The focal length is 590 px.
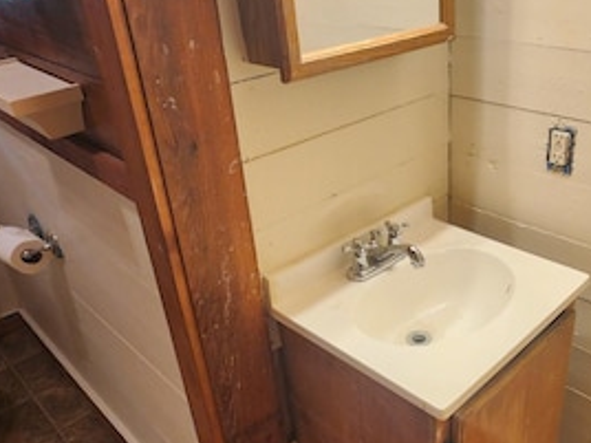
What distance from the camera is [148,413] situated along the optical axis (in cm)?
165

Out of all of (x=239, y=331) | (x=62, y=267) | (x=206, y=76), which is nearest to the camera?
(x=206, y=76)

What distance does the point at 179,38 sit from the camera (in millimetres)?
929

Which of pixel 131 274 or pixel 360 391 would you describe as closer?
pixel 360 391

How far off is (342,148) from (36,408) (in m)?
1.59

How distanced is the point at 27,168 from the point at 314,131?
2.80 ft

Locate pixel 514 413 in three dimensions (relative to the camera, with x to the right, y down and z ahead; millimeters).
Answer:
(424, 370, 1059)

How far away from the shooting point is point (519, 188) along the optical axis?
1301 millimetres

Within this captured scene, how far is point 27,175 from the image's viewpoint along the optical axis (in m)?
1.69

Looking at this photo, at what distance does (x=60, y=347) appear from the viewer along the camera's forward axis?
2315 millimetres

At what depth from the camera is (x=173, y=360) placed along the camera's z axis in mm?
1280

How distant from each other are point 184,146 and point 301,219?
30 centimetres

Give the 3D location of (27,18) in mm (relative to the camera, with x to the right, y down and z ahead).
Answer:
(-476, -379, 1256)

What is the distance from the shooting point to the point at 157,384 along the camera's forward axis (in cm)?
147

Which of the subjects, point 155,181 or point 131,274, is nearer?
point 155,181

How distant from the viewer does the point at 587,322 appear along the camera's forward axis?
4.11 ft

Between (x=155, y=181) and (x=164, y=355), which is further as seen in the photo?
(x=164, y=355)

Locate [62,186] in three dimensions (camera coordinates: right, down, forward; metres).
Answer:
(-0.49, -0.08, 1.47)

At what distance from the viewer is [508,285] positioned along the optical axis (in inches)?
46.7

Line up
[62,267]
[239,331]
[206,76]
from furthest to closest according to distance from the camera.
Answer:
1. [62,267]
2. [239,331]
3. [206,76]

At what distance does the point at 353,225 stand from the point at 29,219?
1012 mm

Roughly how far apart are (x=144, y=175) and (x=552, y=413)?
944 mm

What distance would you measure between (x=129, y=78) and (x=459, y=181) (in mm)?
841
